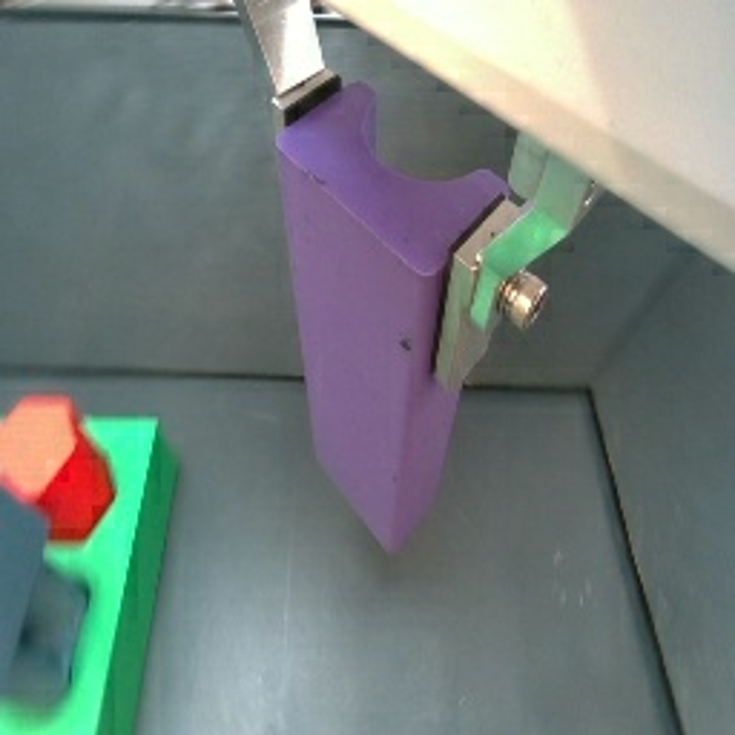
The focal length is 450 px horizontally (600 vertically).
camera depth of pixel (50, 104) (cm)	34
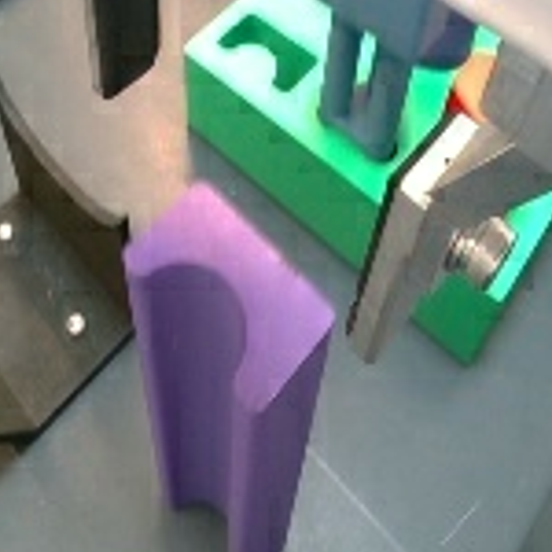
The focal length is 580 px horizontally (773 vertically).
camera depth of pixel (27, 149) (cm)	32
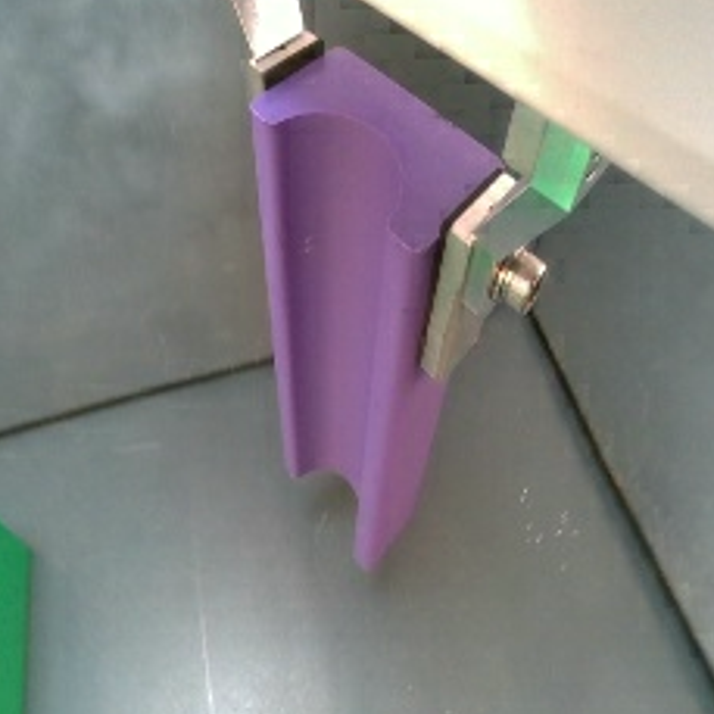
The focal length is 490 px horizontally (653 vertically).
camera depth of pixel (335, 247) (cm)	16
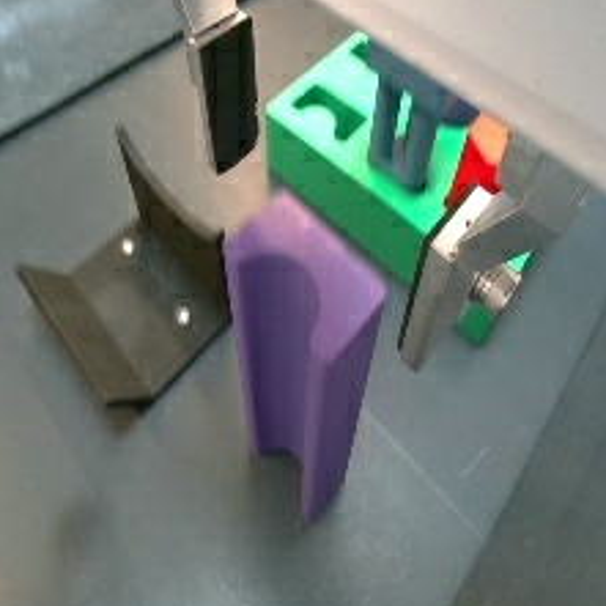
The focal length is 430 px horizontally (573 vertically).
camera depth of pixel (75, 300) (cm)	32
